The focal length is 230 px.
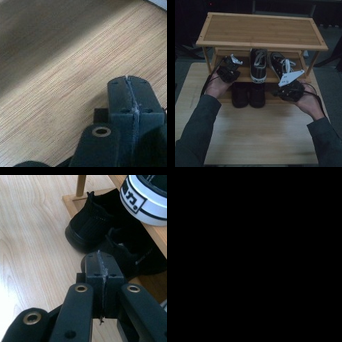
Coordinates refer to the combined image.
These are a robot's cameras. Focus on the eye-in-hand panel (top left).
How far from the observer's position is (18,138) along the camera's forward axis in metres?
0.121

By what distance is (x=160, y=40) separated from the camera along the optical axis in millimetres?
124

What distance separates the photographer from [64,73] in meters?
0.131

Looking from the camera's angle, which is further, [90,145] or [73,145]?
[73,145]

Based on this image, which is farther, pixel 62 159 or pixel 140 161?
pixel 62 159

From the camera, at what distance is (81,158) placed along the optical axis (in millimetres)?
61

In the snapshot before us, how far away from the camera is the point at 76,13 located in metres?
0.152

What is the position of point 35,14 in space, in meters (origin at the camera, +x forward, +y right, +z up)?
(0.161, -0.033, 0.048)

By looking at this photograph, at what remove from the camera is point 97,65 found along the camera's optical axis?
0.419ft

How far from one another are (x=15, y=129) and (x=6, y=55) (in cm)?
5.2

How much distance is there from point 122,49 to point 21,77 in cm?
6.2

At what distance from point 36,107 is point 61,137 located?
0.024m

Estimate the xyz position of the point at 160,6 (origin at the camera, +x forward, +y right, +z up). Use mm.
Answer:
(131, 46, 46)

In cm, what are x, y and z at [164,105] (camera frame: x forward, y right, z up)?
(10.5, 3.9, -1.1)

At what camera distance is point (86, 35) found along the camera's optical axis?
0.140 m

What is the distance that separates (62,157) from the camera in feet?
0.355

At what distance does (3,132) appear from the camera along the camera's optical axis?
0.410 ft

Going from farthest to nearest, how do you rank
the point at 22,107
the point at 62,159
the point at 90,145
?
1. the point at 22,107
2. the point at 62,159
3. the point at 90,145

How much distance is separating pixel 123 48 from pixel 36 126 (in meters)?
0.064

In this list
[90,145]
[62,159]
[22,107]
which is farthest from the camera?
[22,107]

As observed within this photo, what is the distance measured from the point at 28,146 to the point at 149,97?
0.225 ft

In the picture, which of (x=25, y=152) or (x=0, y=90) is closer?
(x=25, y=152)

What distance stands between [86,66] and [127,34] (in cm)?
3.1
